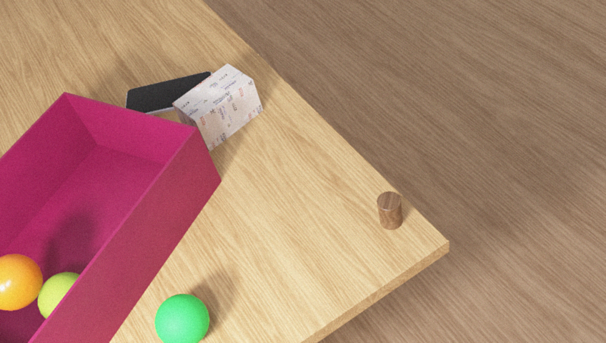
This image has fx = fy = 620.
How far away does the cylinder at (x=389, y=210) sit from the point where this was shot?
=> Its depth is about 80.0 cm.
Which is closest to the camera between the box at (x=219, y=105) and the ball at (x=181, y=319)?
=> Should be the ball.
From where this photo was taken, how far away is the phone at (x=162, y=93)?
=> The camera is 109.7 cm from the phone at (x=162, y=93).
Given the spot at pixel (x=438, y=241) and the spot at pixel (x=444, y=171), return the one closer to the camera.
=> The spot at pixel (x=438, y=241) is closer.
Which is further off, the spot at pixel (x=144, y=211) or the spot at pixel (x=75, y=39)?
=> Looks like the spot at pixel (x=75, y=39).
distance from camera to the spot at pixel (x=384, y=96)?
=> Its depth is about 196.9 cm.
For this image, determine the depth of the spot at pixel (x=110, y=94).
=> About 113.7 cm.
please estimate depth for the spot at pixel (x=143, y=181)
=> Somewhere near 97.5 cm.
